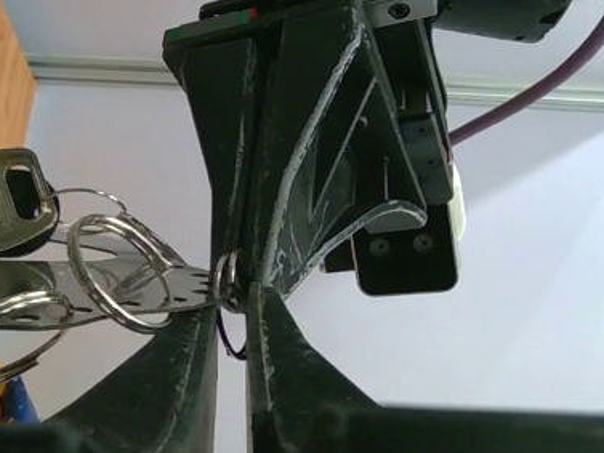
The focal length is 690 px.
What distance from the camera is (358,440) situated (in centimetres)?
3.4

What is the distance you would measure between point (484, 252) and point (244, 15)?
2.680 ft

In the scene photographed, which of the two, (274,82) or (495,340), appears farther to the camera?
(495,340)

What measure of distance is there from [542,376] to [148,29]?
2.259 feet

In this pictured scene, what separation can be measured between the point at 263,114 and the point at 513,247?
33.59 inches

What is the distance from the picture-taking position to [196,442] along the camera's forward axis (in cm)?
7.5

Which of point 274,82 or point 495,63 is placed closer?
point 274,82

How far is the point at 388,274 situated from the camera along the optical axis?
29.4 cm

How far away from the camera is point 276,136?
16.6cm

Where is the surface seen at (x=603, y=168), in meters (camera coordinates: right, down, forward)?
(0.430, -0.084, 1.039)

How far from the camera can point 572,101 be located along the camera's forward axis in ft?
3.458

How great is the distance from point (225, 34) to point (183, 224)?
746mm

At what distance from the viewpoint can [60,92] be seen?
98.4cm

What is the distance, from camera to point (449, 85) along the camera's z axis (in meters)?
1.050

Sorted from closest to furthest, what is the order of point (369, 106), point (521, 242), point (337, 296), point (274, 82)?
point (274, 82), point (369, 106), point (337, 296), point (521, 242)

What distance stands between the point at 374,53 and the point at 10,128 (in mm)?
780

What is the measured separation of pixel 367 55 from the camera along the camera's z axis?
0.629ft

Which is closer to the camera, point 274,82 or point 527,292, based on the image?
point 274,82

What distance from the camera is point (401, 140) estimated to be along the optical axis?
0.731 ft

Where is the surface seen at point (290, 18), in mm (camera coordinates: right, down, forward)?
(-3, -57, 186)

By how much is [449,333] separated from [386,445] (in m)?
0.907

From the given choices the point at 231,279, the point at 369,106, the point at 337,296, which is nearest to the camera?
the point at 231,279

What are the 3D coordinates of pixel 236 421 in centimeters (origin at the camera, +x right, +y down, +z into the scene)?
(-8.1, 23.6, 83.2)
